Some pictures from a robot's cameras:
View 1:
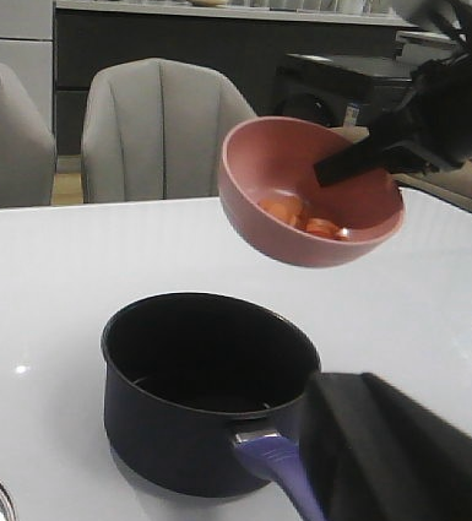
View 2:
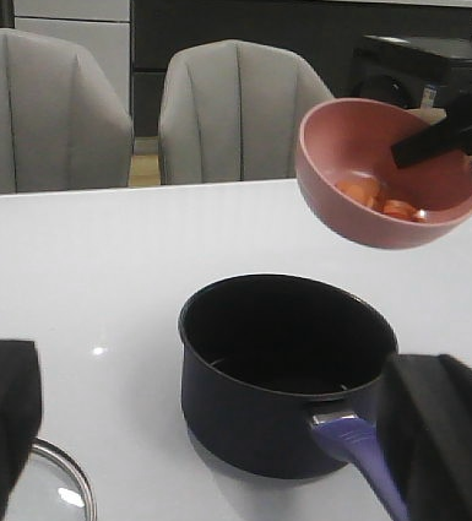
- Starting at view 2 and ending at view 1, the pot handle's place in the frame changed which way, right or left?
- Left.
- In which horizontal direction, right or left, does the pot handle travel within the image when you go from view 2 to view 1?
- Left.
